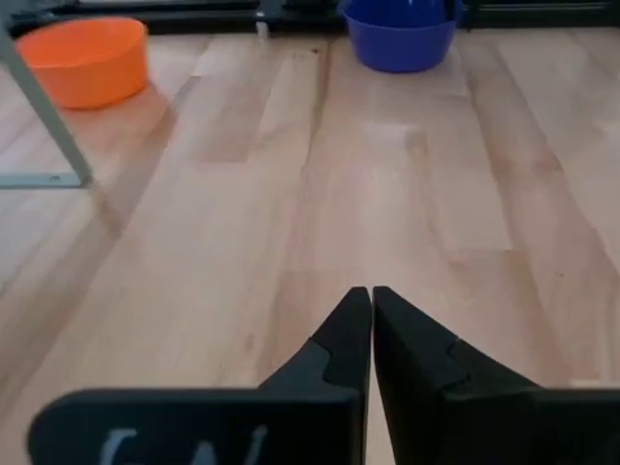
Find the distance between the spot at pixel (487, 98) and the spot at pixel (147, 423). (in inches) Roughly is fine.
About 16in
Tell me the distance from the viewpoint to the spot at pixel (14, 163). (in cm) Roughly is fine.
About 35cm
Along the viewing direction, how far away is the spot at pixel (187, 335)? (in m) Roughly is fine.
About 0.22m
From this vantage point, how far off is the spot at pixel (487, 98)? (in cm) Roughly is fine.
About 36cm
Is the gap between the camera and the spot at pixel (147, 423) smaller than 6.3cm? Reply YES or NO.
YES
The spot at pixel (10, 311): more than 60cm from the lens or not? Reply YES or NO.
NO
